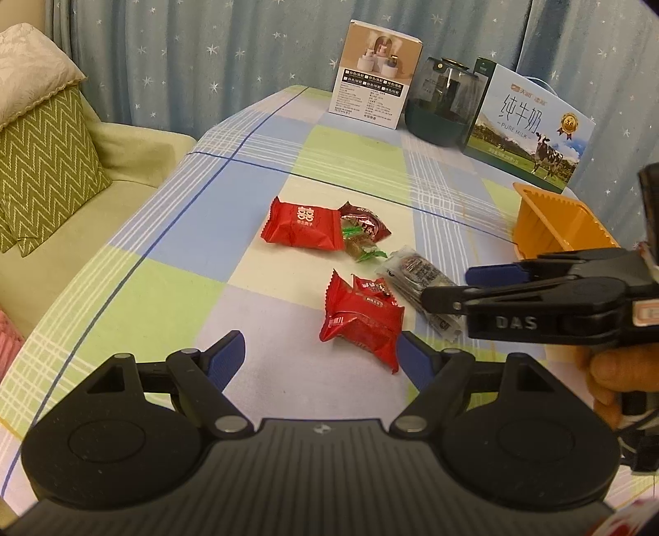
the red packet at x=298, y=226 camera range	10 inches
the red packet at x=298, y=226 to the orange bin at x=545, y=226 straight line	10 inches
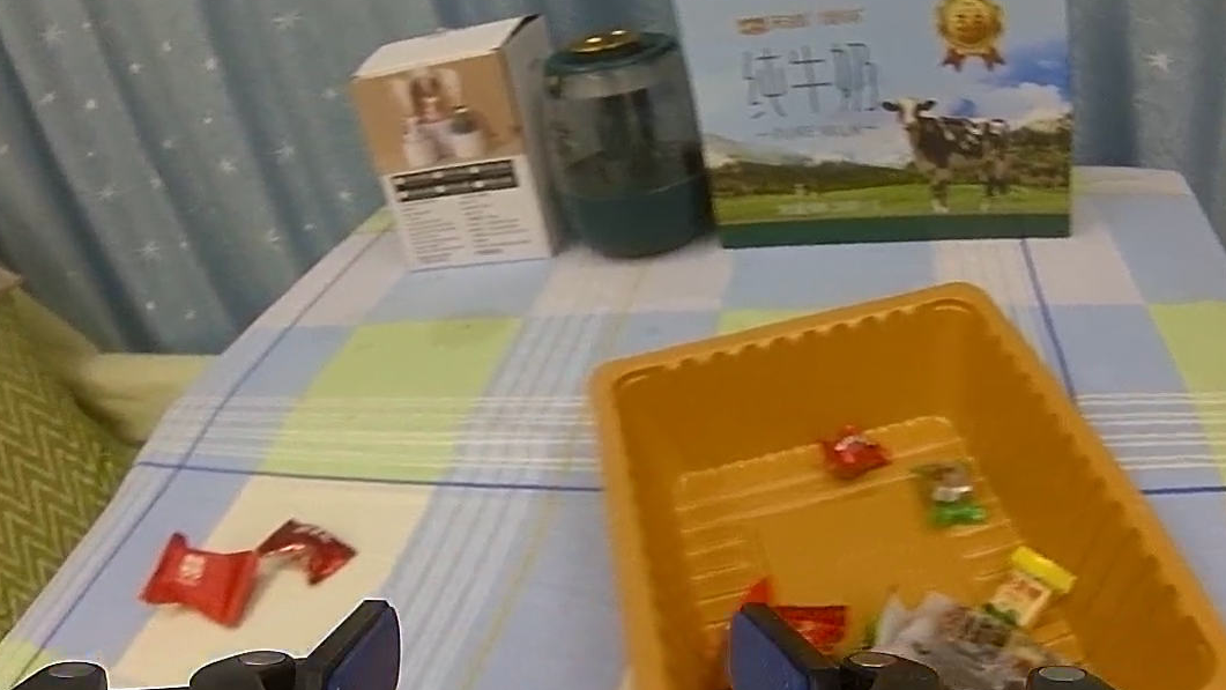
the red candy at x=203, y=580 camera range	18 inches
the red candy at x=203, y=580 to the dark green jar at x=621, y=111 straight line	17 inches
